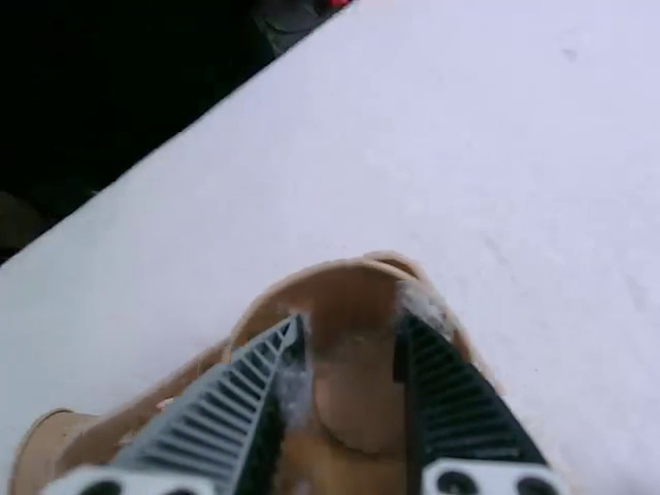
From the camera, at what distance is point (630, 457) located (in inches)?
10.02

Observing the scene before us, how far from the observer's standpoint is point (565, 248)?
28.9cm

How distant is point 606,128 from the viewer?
30.2 cm

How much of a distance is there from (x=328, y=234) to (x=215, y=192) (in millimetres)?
98

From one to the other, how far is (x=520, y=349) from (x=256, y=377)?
0.720ft

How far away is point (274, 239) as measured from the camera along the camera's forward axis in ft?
1.096

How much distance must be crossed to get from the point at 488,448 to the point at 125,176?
365mm

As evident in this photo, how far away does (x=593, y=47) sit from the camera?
0.317 m

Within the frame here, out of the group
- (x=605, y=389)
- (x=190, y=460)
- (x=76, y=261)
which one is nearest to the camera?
(x=190, y=460)

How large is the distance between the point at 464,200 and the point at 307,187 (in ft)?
0.360

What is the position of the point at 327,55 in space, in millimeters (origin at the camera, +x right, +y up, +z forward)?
(-3, 151, 362)

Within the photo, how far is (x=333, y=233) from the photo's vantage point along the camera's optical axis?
1.064 feet

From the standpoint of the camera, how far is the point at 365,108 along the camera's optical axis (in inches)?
13.49

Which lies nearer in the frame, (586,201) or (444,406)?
(444,406)

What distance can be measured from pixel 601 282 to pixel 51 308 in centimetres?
38.8

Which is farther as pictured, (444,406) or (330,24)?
(330,24)

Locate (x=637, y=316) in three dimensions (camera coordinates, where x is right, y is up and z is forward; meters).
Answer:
(0.178, -0.038, 0.271)

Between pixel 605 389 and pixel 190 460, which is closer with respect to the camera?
pixel 190 460

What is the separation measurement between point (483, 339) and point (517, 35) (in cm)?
21.5

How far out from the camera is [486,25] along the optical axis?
33.8 cm

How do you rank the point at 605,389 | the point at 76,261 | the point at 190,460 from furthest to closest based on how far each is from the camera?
the point at 76,261
the point at 605,389
the point at 190,460

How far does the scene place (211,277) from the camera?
338 mm

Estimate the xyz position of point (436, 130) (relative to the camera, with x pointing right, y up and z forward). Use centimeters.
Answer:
(7.4, 8.4, 32.6)
